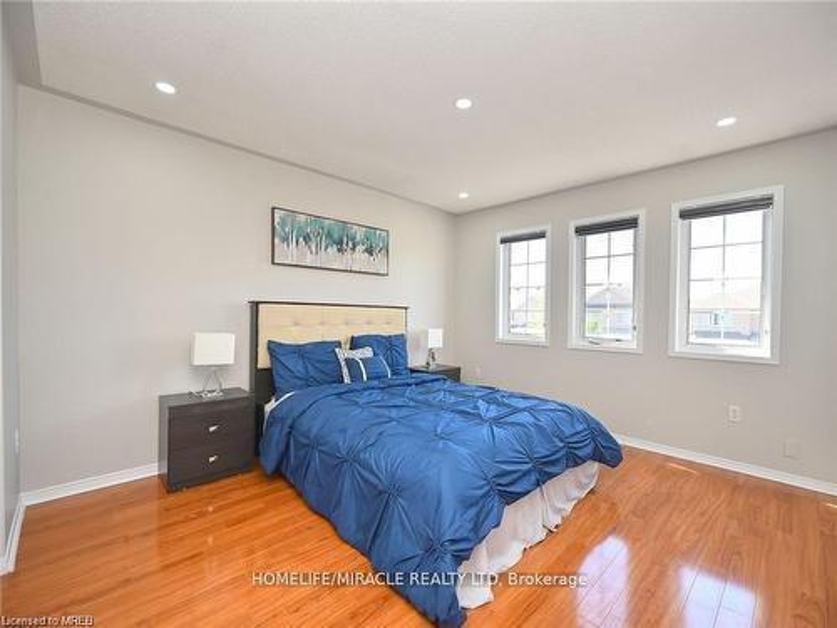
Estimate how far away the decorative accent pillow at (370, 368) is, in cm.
335.7
